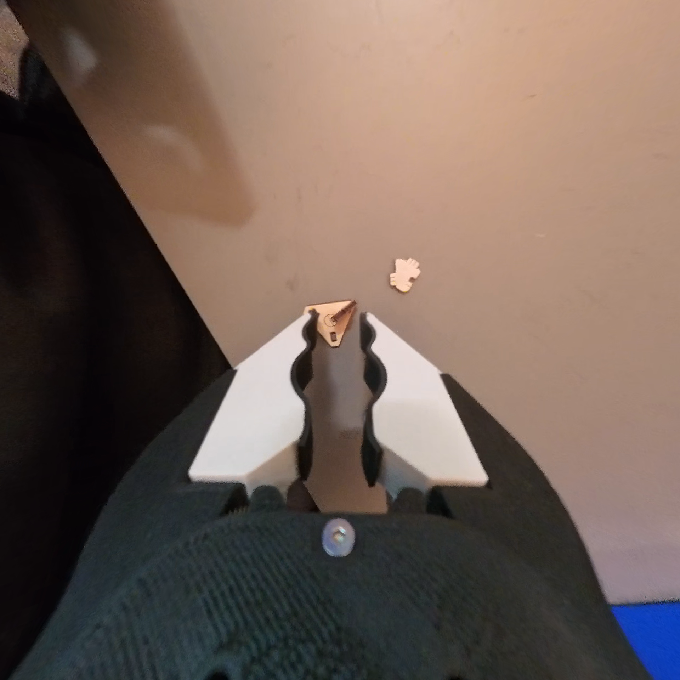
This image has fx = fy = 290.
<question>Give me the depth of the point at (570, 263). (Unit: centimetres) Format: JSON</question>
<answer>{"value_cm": 14.1}</answer>
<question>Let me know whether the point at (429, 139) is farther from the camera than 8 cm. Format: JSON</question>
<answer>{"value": true}</answer>
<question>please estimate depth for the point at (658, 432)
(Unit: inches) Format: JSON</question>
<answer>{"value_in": 6.6}</answer>
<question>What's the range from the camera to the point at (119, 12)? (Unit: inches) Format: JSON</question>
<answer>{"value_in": 4.9}</answer>
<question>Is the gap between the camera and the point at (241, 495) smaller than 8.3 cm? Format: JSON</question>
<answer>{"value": true}</answer>
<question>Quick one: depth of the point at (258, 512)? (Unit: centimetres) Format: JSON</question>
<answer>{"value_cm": 5.6}</answer>
